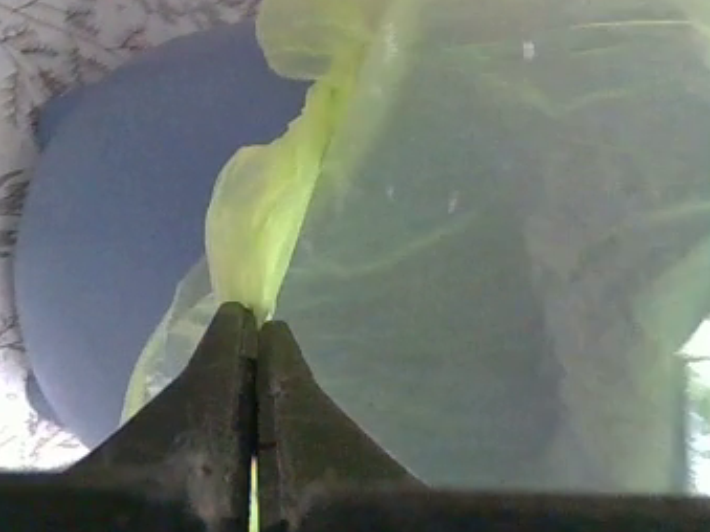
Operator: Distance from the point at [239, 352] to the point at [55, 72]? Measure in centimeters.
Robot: 25.8cm
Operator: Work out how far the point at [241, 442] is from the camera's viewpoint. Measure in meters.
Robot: 0.090m
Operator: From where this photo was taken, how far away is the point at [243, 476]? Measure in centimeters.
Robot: 8.2cm
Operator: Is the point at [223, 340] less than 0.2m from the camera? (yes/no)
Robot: Yes
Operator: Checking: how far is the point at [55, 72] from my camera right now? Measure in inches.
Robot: 13.1in
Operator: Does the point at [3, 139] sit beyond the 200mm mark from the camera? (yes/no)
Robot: Yes
